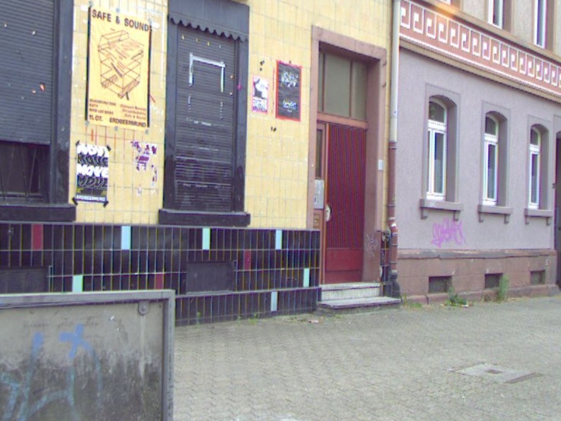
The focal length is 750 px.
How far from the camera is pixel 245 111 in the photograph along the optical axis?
9598 millimetres

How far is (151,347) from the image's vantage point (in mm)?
7110

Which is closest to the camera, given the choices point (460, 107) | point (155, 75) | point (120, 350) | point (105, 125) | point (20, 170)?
point (120, 350)

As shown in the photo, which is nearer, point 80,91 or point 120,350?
point 120,350

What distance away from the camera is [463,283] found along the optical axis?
46.5 feet

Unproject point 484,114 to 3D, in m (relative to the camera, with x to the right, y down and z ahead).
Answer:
(3.73, -1.72, 14.82)

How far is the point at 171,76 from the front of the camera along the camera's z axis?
340 inches

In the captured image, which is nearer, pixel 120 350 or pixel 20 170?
pixel 120 350

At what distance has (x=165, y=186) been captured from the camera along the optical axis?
28.4 ft

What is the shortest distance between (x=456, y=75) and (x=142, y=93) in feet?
24.1

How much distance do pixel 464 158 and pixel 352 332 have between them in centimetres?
600

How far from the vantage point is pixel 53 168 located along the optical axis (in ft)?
24.3

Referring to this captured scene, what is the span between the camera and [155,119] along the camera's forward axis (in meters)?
8.43

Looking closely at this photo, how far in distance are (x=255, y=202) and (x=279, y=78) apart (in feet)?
5.29

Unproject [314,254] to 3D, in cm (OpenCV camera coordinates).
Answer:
(45, 59, 1055)

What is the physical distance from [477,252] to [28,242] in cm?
970

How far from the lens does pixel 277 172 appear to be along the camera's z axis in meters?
10.1

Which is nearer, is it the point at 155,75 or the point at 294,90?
the point at 155,75

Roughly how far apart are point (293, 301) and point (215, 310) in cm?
155

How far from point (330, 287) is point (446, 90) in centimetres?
467

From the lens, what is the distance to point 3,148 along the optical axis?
23.4 feet

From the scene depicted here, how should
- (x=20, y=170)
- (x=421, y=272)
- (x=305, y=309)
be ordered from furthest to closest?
(x=421, y=272)
(x=305, y=309)
(x=20, y=170)

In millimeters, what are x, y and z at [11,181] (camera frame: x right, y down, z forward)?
(-2675, -282, 7218)
